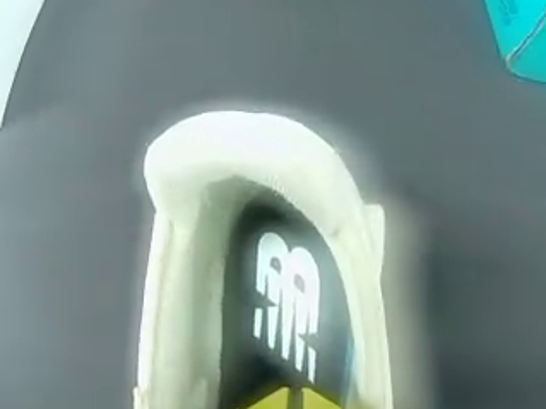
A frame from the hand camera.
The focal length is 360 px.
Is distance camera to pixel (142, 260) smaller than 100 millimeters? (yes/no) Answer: no
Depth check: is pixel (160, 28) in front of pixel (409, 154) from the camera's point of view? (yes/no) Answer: no
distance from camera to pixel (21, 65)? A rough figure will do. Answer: 257 millimeters
